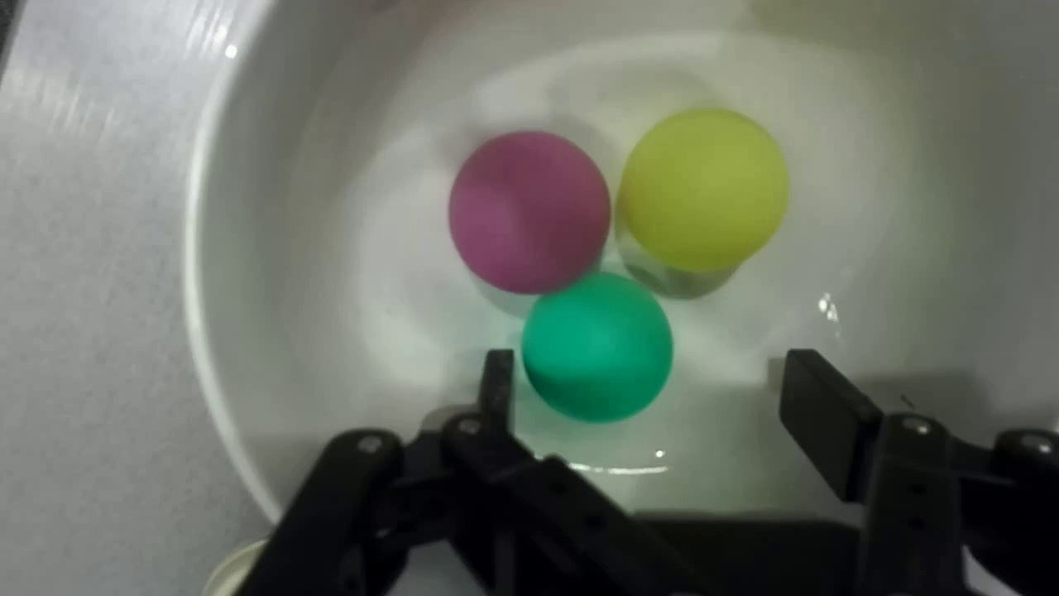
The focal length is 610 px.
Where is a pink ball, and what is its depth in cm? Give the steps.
Position in the image: (530, 212)
Edges: (529, 131), (529, 294)
Size in pixels = 294 - 131 = 163 px
Physical size: about 3.8 cm
Depth = focal length * physical size / size in pixels = 610 * 3.8 / 163 = 14.2 cm
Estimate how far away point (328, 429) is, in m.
0.134
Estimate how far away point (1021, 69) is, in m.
0.121
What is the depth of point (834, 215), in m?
0.169
